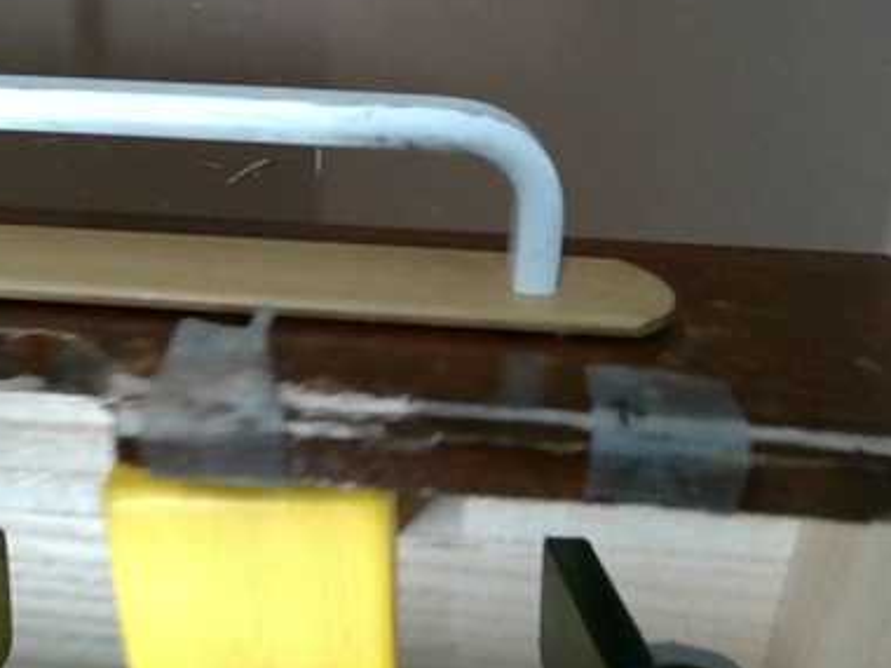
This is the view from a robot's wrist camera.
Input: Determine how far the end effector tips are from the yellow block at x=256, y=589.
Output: about 0.014 metres
